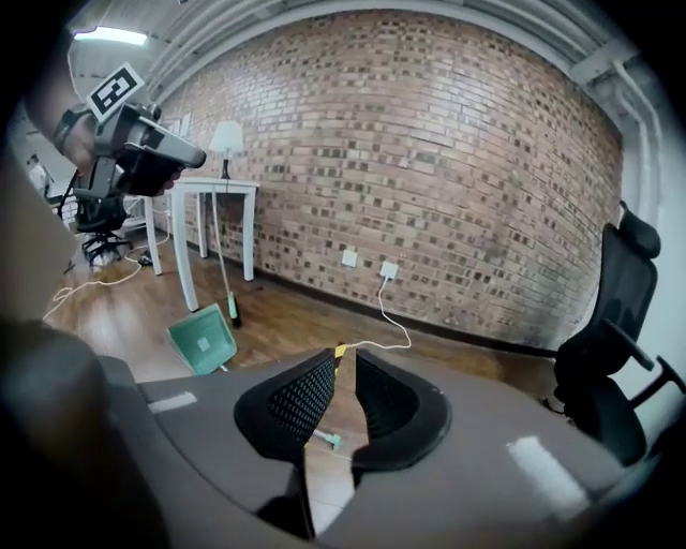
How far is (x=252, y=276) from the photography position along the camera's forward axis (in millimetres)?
1211

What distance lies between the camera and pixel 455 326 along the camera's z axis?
96.1 centimetres

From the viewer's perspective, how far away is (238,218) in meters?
1.137

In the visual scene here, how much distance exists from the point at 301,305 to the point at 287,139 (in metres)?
1.114

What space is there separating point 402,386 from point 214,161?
1.832m

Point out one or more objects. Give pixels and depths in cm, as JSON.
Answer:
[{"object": "dustpan", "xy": [203, 339], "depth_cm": 53.5}]

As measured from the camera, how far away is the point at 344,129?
750 mm

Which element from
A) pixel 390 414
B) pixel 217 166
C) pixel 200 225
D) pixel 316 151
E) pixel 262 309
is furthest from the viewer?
pixel 200 225

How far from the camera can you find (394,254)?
3.025ft

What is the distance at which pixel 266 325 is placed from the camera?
835 millimetres

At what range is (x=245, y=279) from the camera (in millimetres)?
1201

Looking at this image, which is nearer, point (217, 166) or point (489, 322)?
point (489, 322)

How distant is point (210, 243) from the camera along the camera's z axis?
1.335 meters

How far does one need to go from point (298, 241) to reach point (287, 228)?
0.388ft

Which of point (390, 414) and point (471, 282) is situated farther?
point (471, 282)

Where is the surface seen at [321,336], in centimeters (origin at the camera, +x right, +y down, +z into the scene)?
(-13.9, 37.0, 86.2)

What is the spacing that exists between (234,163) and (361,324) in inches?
61.45

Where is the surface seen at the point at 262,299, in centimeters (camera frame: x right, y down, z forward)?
(-57.9, 20.3, 103.2)
